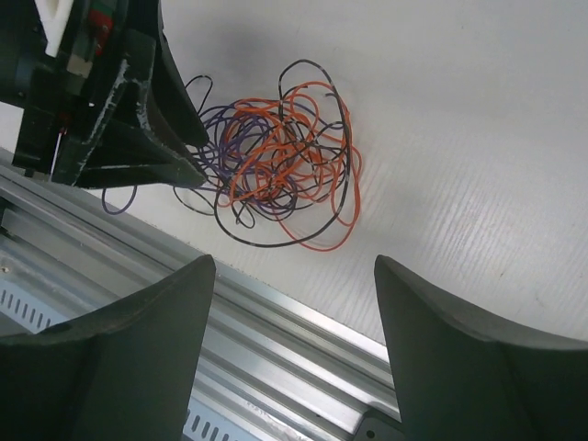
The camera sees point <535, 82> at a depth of 24.8 cm.
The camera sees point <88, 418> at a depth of 6.6 cm.
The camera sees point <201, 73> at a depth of 31.0 cm.
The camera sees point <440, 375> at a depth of 8.3 cm.
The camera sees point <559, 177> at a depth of 24.6 cm.
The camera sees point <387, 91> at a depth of 27.3 cm.
